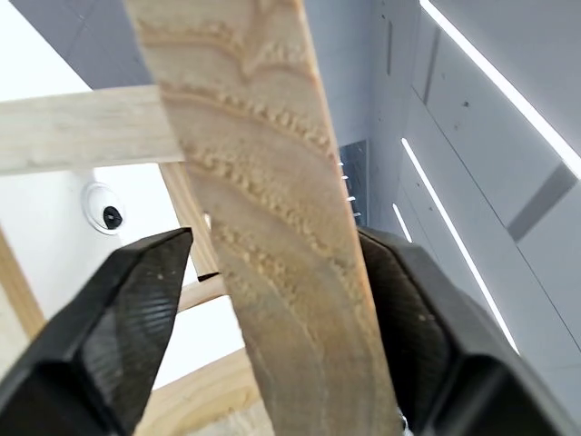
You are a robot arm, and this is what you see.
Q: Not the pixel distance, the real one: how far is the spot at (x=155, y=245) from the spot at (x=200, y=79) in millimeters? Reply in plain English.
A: They're about 43 millimetres apart.
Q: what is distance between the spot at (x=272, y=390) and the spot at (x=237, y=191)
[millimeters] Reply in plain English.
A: I get 49 millimetres.
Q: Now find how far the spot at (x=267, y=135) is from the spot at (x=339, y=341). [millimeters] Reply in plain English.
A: It's about 50 millimetres.
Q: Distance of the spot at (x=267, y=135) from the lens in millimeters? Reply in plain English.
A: 64 millimetres, roughly.
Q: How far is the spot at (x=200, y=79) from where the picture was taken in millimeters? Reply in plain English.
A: About 63 millimetres.
